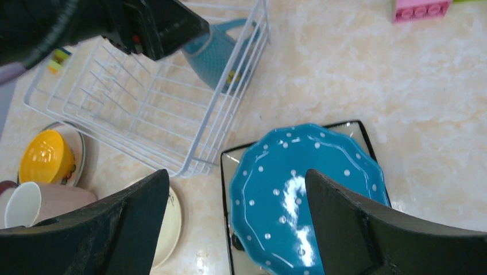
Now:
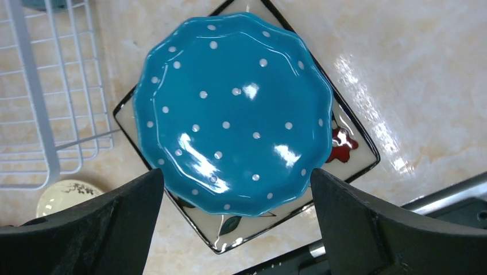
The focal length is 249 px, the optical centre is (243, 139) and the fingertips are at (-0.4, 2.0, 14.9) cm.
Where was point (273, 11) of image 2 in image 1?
[367, 142]
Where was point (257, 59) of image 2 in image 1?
[343, 168]
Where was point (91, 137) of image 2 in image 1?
[197, 159]
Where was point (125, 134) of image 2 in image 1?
[221, 170]
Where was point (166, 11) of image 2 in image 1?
[292, 109]
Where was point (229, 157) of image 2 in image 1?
[288, 226]
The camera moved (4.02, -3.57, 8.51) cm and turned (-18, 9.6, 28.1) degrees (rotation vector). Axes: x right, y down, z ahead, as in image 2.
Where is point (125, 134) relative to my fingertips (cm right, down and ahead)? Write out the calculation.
In image 1: (221, 170)
Lens distortion: small
Corrected for the turn = (221, 170) rotated by (18, -9.6, -28.1) degrees = (178, 111)
Shift in x = 178 − 125 = 53 px
Pixels from centre = 178 − 243 = -65 px
Depth = (focal length × move right − pixels from centre × move ahead) / shift = (249 × 4.02 − (-65) × 8.51) / 53 = (1000.98 − (-553.15)) / 53 = 1554.13 / 53 = 29.3 cm
Right of the camera ≈ -14.0 cm
Down from the camera ≈ -0.5 cm
From the fingertips = (right, down, depth) − fingertips = (-14.0, -0.5, 29.3) − (-0.4, 2.0, 14.9) = (-13.6, -2.5, 14.4) cm
If I closed now, would that point be between the fingertips? no
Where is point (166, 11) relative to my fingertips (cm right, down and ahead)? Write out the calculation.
In image 1: (292, 109)
Lens distortion: small
Corrected for the turn = (292, 109) rotated by (18, -9.6, -28.1) degrees = (212, 16)
Shift in x = 212 − 166 = 46 px
Pixels from centre = 212 − 243 = -31 px
Depth = (focal length × move right − pixels from centre × move ahead) / shift = (249 × 4.02 − (-31) × 8.51) / 46 = (1000.98 − (-263.81)) / 46 = 1264.79 / 46 = 27.5 cm
Right of the camera = (x − centre x) × depth / focal length = (166 − 243) × 27.5 / 249 = -8.5 cm
Down from the camera = (y − centre y) × depth / focal length = (11 − 139) × 27.5 / 249 = -14.1 cm
From the fingertips = (right, down, depth) − fingertips = (-8.5, -14.1, 27.5) − (-0.4, 2.0, 14.9) = (-8.1, -16.1, 12.6) cm
If I closed now, would that point be between the fingertips? no
